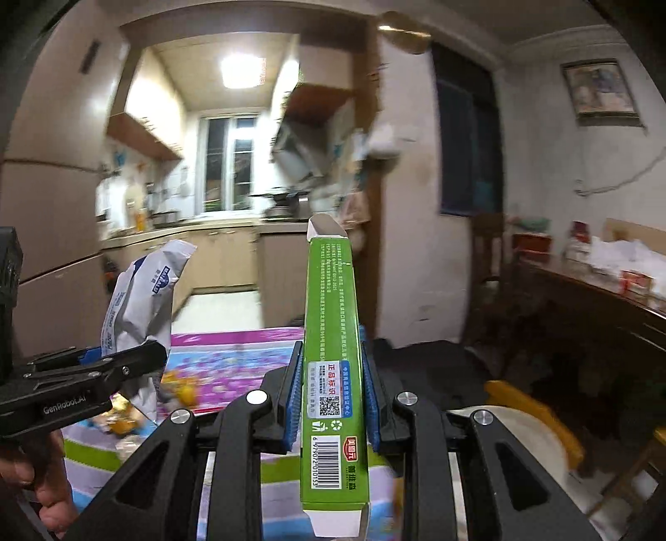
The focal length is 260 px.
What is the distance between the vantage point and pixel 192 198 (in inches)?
109.63

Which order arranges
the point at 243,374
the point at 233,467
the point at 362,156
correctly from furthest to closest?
the point at 362,156
the point at 243,374
the point at 233,467

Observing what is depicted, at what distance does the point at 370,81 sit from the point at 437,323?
4.764ft

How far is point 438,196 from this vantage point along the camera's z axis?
1.274 metres

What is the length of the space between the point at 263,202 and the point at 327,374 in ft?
10.911

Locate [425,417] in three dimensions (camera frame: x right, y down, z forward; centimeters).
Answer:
(2.9, 4.2, 6.9)

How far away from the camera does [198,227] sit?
2551 millimetres

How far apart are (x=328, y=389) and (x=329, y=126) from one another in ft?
7.131

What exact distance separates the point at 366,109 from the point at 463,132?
753 mm

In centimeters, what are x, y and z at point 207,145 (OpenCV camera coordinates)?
(-165.5, -184.6, 274.0)

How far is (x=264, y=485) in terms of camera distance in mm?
256

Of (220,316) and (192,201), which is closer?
(220,316)

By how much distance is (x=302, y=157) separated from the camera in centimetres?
205.3

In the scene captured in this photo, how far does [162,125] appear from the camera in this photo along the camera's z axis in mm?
1676

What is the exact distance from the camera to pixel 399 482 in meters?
0.266

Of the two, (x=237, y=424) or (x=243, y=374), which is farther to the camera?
(x=243, y=374)

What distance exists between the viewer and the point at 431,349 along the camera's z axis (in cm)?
133.3
